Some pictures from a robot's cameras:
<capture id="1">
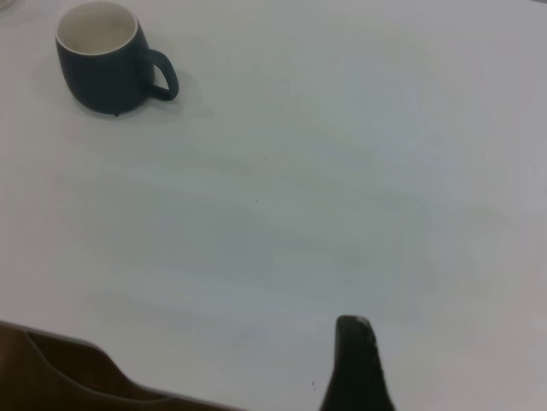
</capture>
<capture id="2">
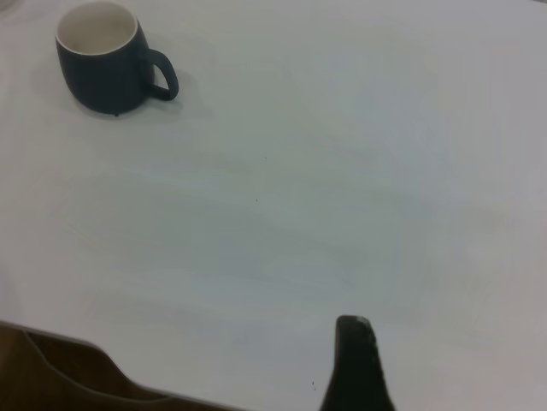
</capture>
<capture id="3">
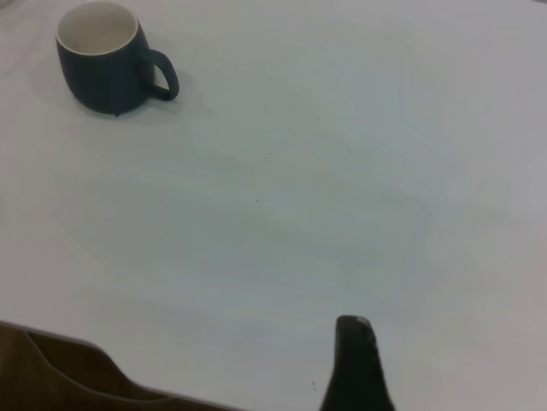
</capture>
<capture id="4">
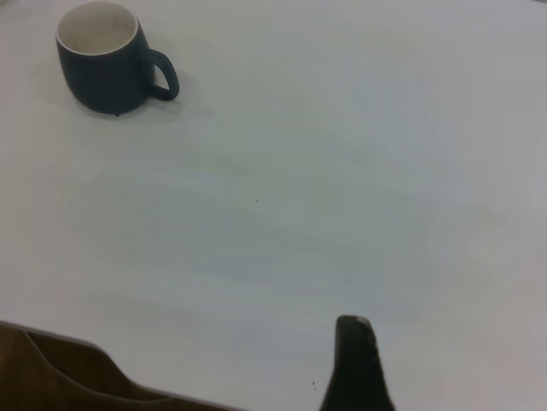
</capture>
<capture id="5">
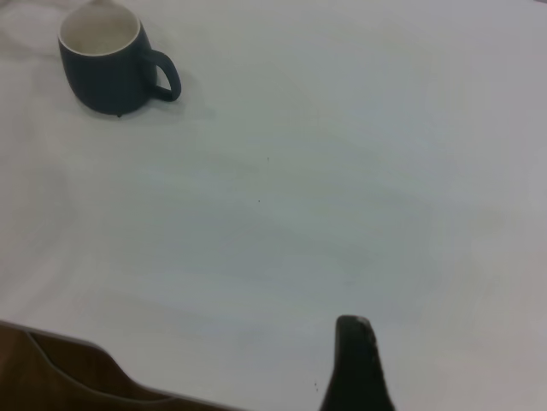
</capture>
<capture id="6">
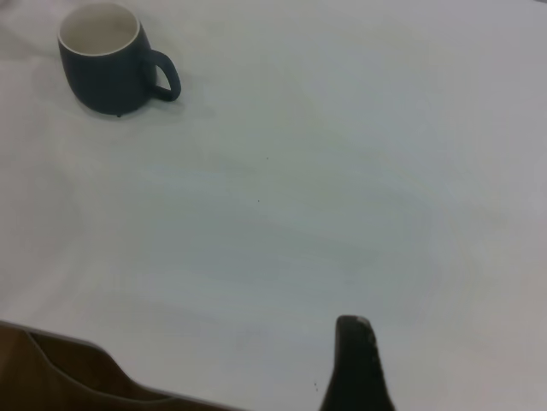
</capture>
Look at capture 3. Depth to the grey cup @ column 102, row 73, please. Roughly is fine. 516 mm.
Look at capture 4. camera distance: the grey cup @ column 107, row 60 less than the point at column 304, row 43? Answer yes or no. Yes.
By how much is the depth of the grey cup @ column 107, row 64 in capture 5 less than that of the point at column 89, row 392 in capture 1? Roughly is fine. 680 mm.
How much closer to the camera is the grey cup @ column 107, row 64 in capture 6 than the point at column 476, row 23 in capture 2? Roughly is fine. 160 mm.
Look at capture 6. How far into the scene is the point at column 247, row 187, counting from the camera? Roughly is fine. 539 mm.
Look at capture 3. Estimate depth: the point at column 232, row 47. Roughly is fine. 635 mm.
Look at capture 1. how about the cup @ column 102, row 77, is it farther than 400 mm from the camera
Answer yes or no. Yes.
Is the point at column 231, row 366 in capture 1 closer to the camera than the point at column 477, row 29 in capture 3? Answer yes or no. Yes.
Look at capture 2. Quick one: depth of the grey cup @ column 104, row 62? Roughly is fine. 503 mm.
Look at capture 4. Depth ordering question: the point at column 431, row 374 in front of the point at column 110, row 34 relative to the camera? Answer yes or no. Yes.
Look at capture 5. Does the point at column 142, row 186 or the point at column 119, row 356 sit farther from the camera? The point at column 142, row 186.
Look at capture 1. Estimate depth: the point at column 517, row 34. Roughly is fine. 657 mm.
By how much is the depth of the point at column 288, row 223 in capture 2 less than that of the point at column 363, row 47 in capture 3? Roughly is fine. 121 mm.
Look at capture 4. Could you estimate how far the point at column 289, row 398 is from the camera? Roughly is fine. 439 mm.
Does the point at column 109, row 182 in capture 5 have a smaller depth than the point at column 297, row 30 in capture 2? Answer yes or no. Yes.
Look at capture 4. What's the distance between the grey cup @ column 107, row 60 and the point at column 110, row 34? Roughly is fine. 43 mm.
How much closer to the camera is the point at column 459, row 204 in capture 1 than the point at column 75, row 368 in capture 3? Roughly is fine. 674 mm.
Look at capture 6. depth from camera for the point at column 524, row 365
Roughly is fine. 455 mm.
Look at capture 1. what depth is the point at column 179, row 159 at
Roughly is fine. 554 mm.
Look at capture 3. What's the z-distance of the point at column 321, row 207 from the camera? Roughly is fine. 529 mm.
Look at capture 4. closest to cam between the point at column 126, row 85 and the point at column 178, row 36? The point at column 126, row 85.
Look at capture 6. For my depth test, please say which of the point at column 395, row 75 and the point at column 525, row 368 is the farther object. The point at column 395, row 75.
